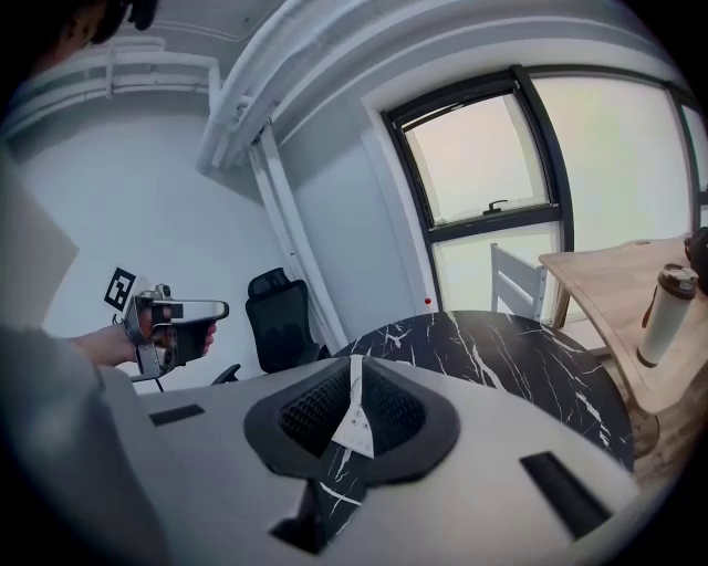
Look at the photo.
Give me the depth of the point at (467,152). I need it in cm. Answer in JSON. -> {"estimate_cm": 76.1}
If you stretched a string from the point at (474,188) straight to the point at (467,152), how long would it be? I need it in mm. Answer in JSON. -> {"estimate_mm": 234}
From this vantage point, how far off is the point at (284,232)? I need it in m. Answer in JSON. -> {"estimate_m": 1.079}
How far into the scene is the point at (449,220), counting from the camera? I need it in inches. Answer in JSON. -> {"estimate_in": 39.9}
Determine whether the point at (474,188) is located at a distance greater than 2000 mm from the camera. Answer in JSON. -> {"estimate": false}
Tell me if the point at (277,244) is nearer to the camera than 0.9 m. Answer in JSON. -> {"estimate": false}
